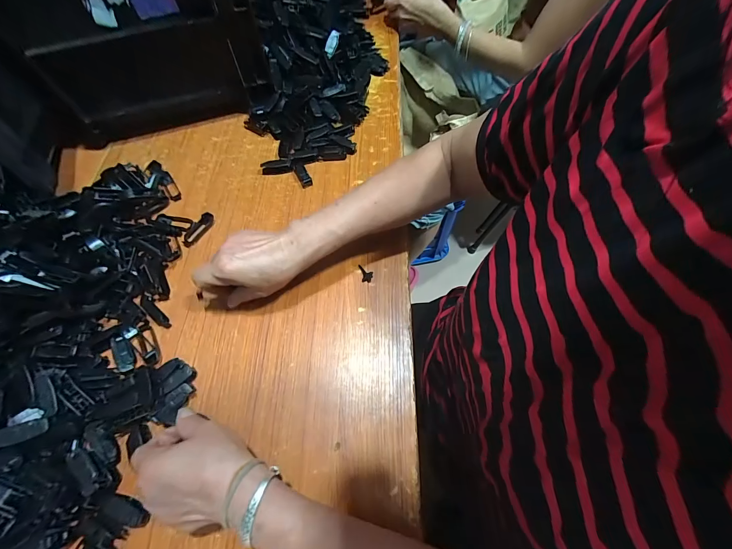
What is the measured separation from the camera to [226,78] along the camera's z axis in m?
0.515

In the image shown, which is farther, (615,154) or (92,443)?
(92,443)

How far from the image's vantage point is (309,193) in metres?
0.498

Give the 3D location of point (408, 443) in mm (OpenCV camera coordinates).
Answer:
(45, 182, 345)

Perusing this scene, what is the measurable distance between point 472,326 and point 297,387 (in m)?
0.213

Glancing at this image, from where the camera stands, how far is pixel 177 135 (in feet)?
1.820

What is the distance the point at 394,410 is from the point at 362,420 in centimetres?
3.7

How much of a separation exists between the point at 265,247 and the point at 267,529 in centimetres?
25.5

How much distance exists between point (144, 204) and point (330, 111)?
328 millimetres

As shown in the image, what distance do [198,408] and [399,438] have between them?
226 millimetres

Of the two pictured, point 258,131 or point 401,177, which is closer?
point 401,177

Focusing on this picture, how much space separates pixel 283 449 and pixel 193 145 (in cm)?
49.8

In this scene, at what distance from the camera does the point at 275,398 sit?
1.208 ft

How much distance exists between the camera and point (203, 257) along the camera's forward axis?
455mm

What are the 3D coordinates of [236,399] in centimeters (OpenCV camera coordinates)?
(-14.7, 14.3, 36.5)

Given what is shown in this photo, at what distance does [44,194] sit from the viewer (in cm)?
40.7

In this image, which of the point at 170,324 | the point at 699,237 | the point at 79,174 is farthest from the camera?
the point at 79,174

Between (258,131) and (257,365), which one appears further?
(258,131)

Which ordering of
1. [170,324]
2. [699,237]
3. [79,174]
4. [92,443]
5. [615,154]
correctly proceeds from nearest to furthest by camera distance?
[699,237]
[615,154]
[92,443]
[170,324]
[79,174]

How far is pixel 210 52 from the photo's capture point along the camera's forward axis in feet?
1.546

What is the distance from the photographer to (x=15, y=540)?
0.902 ft

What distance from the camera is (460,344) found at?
0.309 m

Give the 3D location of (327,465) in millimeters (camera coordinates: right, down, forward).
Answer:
(-40, 200, 335)
